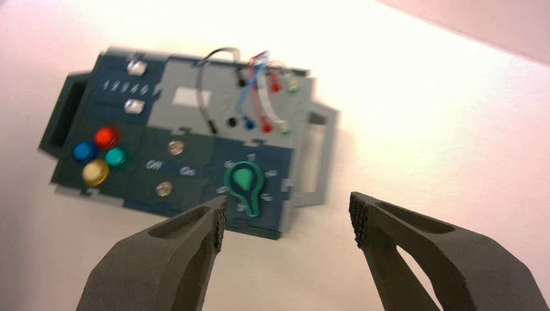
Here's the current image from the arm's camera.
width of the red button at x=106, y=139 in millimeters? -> Approximately 30 mm
